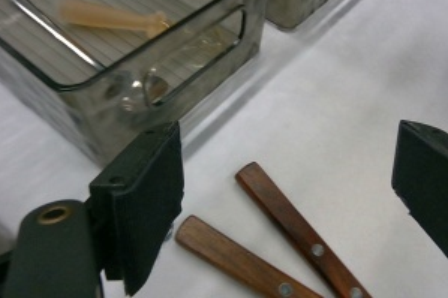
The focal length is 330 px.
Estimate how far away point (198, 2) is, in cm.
27.8
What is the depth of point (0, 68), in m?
0.183
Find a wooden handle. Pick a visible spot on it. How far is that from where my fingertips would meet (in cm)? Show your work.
Where the fingertips would meet: at (291, 140), depth ≈ 11.4 cm
Wooden handle: at (258, 184), depth ≈ 18.7 cm
Ahead = object depth − fingertip depth = 18.7 − 11.4 = 7.3 cm
Right of the fingertips ≈ -1.3 cm
Down from the fingertips ≈ 3.1 cm
Straight-line distance = √(ahead² + right² + down²) = √(7.3² + (-1.3)² + 3.1²) = 8.0 cm
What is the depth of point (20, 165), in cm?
18.6
